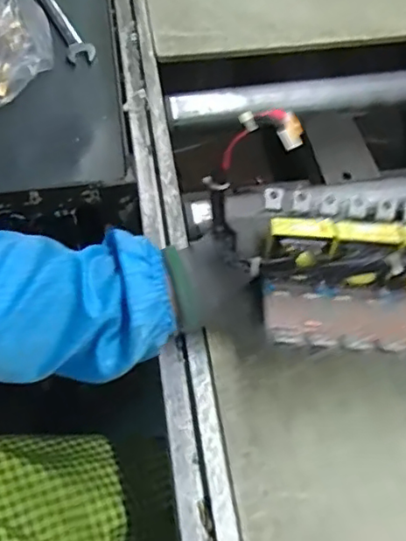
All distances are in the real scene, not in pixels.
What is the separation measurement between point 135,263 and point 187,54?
1.125 ft

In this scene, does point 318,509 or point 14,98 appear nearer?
point 318,509

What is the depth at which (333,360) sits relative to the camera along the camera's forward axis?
0.509 metres

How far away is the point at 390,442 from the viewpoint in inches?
19.24

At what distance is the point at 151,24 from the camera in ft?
2.221

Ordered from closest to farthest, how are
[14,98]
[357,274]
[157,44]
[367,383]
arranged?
1. [357,274]
2. [367,383]
3. [14,98]
4. [157,44]

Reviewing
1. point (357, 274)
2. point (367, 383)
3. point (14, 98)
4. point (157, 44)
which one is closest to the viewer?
point (357, 274)

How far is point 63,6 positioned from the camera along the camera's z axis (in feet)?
2.297

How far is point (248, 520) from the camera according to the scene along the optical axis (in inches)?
18.04

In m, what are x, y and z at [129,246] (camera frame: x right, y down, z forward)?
(-0.057, -0.020, 0.449)

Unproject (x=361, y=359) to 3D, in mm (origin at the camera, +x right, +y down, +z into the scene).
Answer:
(125, 66, 511)

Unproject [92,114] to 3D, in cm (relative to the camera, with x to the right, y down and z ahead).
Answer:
(-11.8, -16.6, 59.3)

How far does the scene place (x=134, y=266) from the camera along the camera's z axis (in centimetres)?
44.2

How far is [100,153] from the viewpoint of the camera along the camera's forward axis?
0.574 meters

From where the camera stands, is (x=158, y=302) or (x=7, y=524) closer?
(x=158, y=302)

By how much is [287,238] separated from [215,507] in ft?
0.647

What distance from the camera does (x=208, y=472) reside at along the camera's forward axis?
0.469m

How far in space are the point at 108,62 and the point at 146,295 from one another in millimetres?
335

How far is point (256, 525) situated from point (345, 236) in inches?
8.28

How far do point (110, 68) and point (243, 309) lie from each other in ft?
1.095

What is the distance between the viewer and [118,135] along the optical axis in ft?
1.918

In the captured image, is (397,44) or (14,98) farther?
(397,44)

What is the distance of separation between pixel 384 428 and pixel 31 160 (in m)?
0.387
